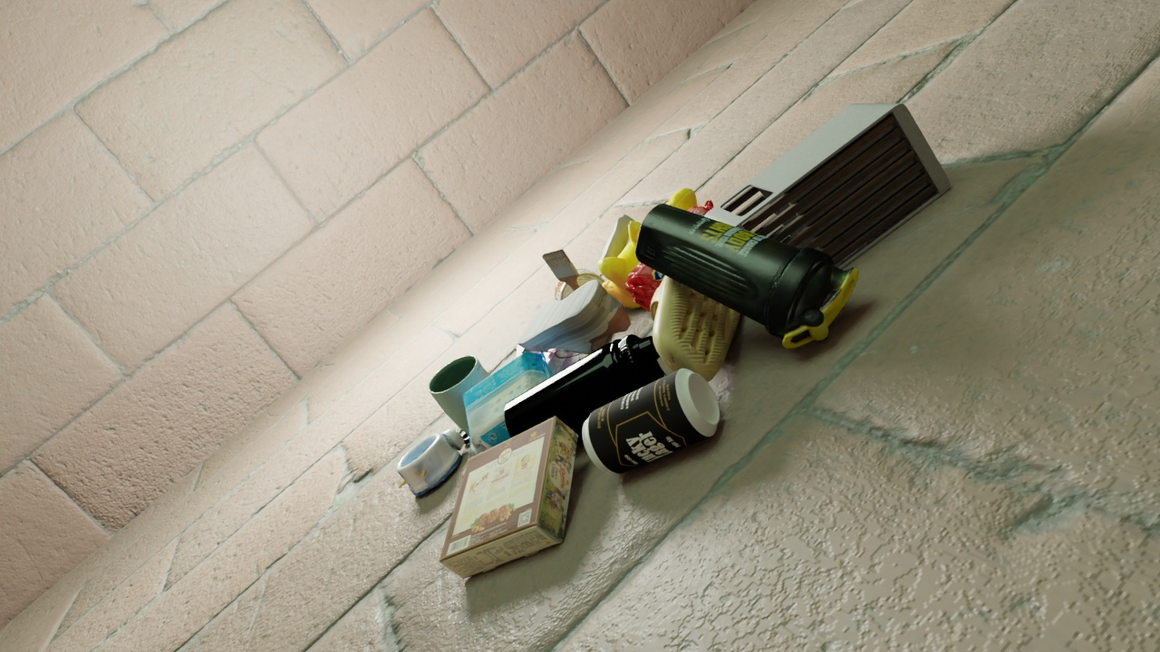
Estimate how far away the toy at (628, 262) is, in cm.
125.4
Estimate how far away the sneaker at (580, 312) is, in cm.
118.7
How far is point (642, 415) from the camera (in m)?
0.797
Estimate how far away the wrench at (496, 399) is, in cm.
134.0
